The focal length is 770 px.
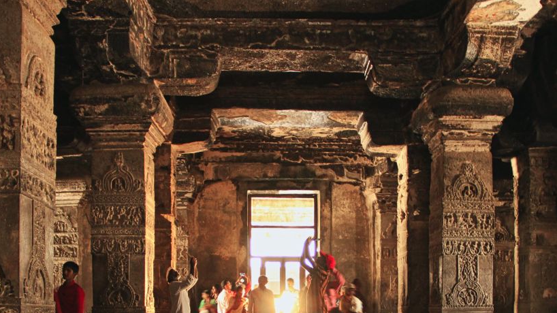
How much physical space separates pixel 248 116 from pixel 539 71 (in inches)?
149

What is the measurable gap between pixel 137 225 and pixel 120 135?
35.8 inches

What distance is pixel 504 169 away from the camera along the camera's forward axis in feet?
39.0

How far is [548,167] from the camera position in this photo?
9.13 m

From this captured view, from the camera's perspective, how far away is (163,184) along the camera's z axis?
29.2 ft

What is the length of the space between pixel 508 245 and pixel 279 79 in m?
5.40

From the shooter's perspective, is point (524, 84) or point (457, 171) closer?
point (457, 171)

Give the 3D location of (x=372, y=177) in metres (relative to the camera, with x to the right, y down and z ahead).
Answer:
(1.68, 0.37, 13.78)

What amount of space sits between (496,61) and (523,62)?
141 cm

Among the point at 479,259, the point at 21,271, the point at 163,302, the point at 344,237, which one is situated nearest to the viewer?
the point at 21,271

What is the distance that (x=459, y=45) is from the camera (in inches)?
277

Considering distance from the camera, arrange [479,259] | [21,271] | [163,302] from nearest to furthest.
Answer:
1. [21,271]
2. [479,259]
3. [163,302]

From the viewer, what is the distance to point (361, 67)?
814 centimetres

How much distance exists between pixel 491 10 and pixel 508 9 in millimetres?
138

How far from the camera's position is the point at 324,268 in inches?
349

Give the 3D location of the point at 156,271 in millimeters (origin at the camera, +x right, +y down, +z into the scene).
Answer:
(-1392, 1314, 8794)

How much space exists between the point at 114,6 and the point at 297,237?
9.36m

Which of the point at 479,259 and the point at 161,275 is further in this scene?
the point at 161,275

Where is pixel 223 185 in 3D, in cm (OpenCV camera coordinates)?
(-108, 56, 1504)

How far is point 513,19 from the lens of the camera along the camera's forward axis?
6.69m

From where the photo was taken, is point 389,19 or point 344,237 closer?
point 389,19

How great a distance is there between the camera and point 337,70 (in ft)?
26.9

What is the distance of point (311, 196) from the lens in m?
15.3
